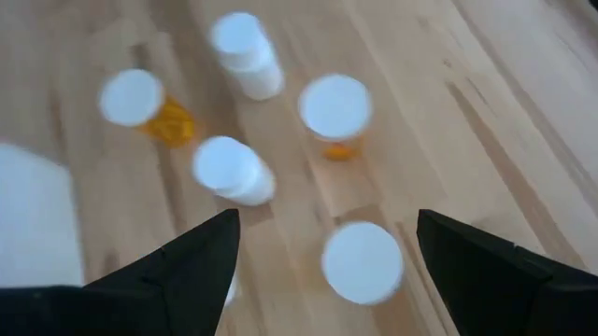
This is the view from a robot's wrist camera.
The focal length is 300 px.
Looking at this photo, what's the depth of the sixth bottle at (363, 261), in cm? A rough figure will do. Approximately 17 cm
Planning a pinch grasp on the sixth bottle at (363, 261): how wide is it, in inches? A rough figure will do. Approximately 2 in
